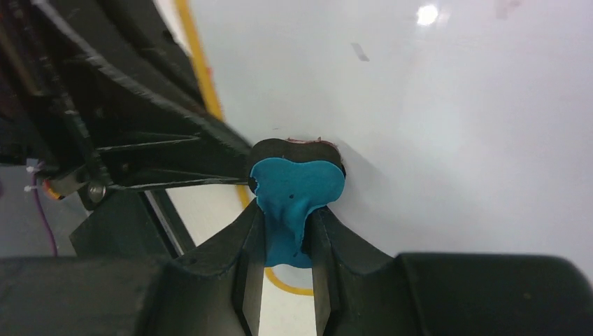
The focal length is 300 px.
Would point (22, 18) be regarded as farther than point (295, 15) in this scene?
No

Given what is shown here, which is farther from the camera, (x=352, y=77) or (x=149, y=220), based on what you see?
(x=149, y=220)

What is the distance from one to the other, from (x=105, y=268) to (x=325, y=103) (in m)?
0.28

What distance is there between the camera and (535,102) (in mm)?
239

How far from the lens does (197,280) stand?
0.04 m

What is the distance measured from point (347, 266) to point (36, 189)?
0.53 meters

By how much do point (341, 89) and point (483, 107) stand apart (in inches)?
4.84

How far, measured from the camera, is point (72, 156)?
0.472ft

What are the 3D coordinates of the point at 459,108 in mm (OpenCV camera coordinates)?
(141, -50, 258)

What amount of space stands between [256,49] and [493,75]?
22.6cm

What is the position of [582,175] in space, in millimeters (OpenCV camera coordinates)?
(218, 6, 226)

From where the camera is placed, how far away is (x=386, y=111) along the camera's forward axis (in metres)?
0.28

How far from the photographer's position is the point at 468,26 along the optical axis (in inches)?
10.16

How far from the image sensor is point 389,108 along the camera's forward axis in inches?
10.93

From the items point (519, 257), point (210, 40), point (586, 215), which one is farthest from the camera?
point (210, 40)

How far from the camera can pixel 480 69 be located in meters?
0.25

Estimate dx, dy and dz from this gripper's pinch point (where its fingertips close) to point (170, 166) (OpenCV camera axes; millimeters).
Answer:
(-58, -19, 1)

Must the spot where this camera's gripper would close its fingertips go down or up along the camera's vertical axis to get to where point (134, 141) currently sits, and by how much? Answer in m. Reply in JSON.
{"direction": "up", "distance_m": 0.030}

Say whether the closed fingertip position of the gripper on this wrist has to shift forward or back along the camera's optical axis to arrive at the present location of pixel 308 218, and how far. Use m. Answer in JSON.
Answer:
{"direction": "back", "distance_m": 0.022}

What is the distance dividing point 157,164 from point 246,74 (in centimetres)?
20.7

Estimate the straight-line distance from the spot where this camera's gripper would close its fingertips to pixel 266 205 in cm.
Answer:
2.9

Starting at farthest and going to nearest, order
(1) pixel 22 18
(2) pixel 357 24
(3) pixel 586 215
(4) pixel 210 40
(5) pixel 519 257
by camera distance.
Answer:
1. (4) pixel 210 40
2. (2) pixel 357 24
3. (3) pixel 586 215
4. (1) pixel 22 18
5. (5) pixel 519 257

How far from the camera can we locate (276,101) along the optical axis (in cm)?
31.7

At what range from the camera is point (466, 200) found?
252 mm

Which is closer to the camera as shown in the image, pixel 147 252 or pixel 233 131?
pixel 233 131

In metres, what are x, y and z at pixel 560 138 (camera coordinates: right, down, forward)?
(0.206, -0.022, 0.232)

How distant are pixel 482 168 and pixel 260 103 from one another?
0.711ft
